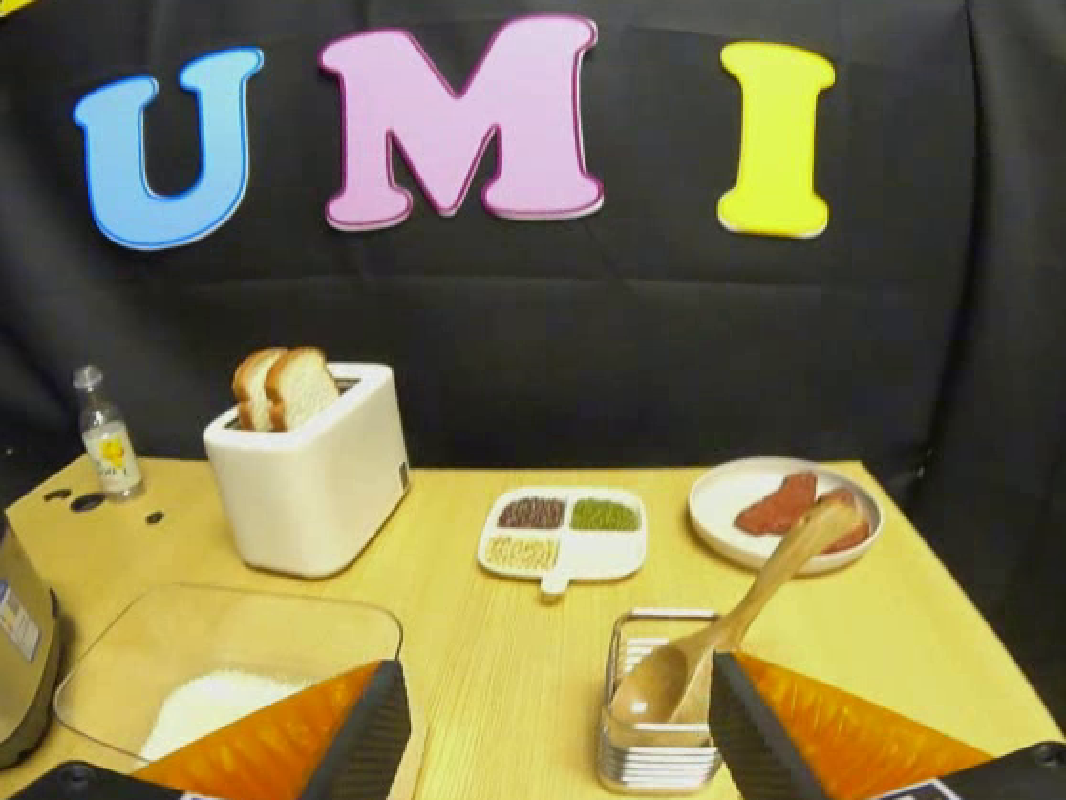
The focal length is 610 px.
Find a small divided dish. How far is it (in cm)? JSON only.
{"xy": [568, 531], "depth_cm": 59.6}
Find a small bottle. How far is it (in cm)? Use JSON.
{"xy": [100, 421], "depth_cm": 61.7}
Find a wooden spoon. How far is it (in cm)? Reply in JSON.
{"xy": [661, 688], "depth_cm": 31.8}
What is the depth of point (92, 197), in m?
0.650
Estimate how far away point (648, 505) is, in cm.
66.5
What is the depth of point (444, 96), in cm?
67.9
